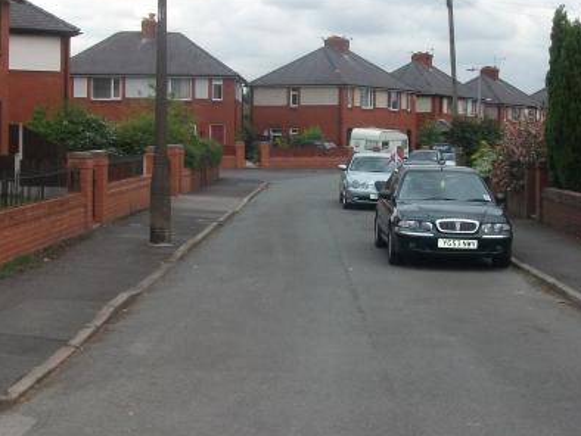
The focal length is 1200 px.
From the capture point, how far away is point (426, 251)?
1732 cm

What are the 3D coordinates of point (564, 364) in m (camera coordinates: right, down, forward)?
(2.29, 1.23, 9.96)

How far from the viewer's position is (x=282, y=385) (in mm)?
8993

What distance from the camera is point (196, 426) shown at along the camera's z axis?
25.2 feet

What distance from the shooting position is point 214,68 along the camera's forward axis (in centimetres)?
7350

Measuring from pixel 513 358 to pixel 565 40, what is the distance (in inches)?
656

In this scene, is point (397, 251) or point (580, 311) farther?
point (397, 251)

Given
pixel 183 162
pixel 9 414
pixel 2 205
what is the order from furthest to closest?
pixel 183 162 > pixel 2 205 > pixel 9 414

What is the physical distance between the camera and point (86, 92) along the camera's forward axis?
72.7 meters

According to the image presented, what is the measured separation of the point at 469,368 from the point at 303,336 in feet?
6.98

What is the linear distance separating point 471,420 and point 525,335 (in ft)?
12.9

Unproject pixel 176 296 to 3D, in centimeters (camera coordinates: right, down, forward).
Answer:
(-137, 95, 1443)

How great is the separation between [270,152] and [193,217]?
44932mm

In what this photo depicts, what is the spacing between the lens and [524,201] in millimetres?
29173

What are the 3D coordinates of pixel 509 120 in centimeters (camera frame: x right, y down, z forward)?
(607, -272, 3299)

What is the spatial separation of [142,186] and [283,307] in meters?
16.5

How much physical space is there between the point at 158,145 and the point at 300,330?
9.14 m

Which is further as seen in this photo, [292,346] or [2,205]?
[2,205]

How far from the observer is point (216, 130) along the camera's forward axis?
244 ft

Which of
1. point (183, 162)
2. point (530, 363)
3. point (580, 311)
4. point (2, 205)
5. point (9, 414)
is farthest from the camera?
point (183, 162)

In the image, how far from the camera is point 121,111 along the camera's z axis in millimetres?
69744

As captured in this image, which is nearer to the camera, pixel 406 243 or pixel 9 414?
pixel 9 414

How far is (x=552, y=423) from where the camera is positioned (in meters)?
7.76
